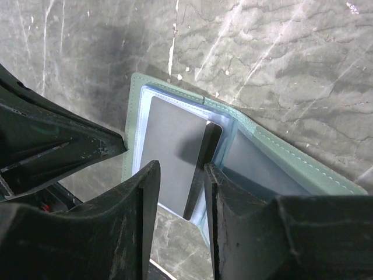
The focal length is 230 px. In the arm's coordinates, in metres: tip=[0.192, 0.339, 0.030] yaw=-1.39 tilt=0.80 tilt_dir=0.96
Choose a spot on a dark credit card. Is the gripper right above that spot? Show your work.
Dark credit card: at (172, 154)
Going straight down, the gripper lands at: (192, 160)
Error right in the picture ≈ -0.017 m
Error up in the picture ≈ 0.000 m
Picture right, in the arm's axes = (cos(yaw), sin(yaw)) = (cos(-1.39), sin(-1.39)) = (0.180, -0.984)
Picture up, in the arm's axes = (-sin(yaw), cos(yaw)) = (0.984, 0.180)
Move = error right · picture right + error up · picture up = -0.017 · (0.180, -0.984) + 0.000 · (0.984, 0.180) = (-0.003, 0.017) m
Goal = tip + move = (0.192, 0.339) + (-0.003, 0.017) = (0.189, 0.356) m
Distance to move = √((-0.003)² + 0.017²) = 0.017 m
Lined up (within 0.02 m)? 0.017 < 0.02, so yes
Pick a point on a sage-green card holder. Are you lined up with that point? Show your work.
Sage-green card holder: at (314, 169)
Going straight down, the gripper lands at: (192, 160)
Error right in the picture ≈ 0.072 m
Error up in the picture ≈ 0.010 m (measured parallel to the ground, though from here the point appears below the landing spot)
Picture right, in the arm's axes = (cos(yaw), sin(yaw)) = (cos(-1.39), sin(-1.39)) = (0.180, -0.984)
Picture up, in the arm's axes = (-sin(yaw), cos(yaw)) = (0.984, 0.180)
Move = error right · picture right + error up · picture up = 0.072 · (0.180, -0.984) + 0.010 · (0.984, 0.180) = (0.023, -0.069) m
Goal = tip + move = (0.192, 0.339) + (0.023, -0.069) = (0.215, 0.270) m
Distance to move = √(0.023² + (-0.069)²) = 0.073 m
Lined up (within 0.02 m)? 0.073 ≥ 0.02, so no
